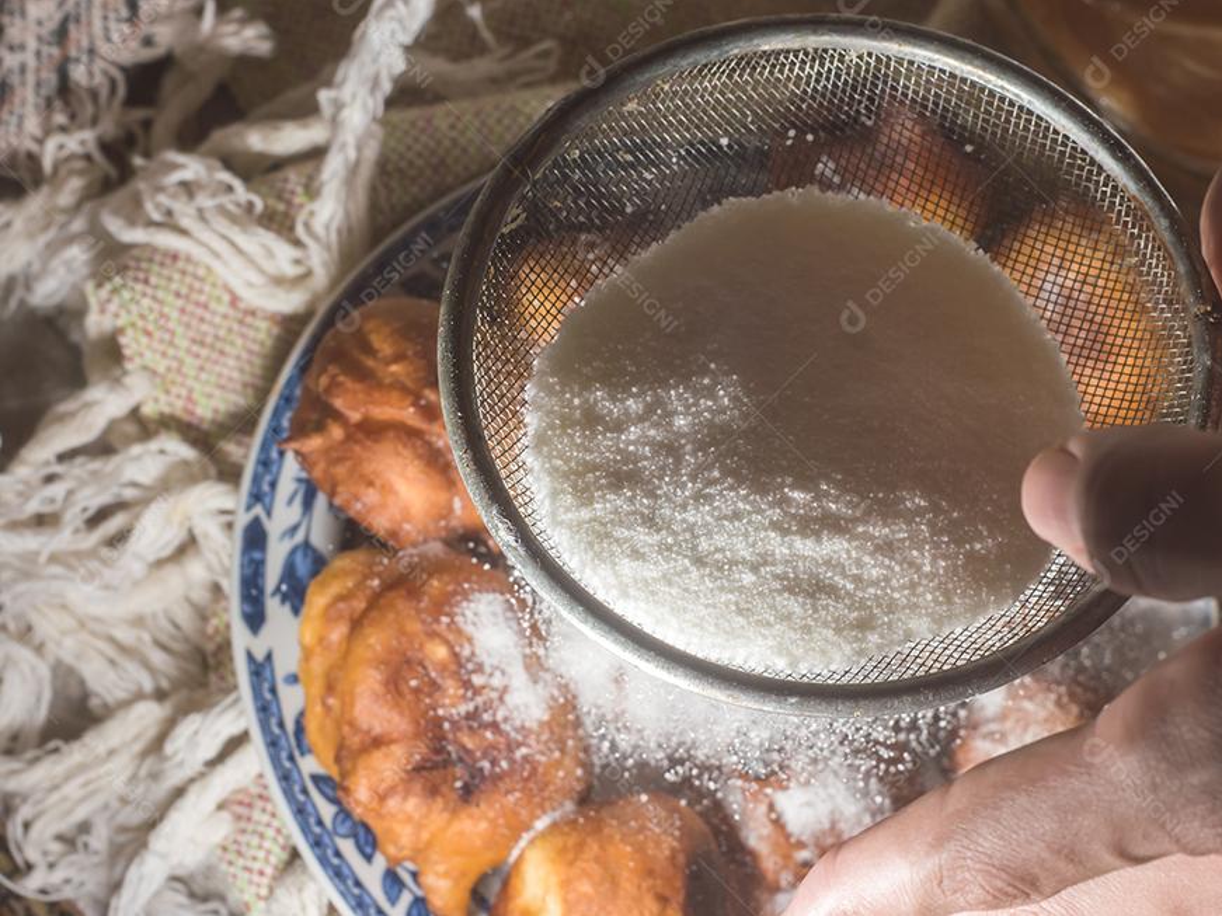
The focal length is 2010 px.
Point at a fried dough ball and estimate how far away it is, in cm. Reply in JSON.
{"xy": [383, 427], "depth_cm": 39.6}
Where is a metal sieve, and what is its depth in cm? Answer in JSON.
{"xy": [835, 143], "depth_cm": 39.1}
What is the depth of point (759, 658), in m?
0.339
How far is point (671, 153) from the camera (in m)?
0.382
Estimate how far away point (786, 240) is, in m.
0.353
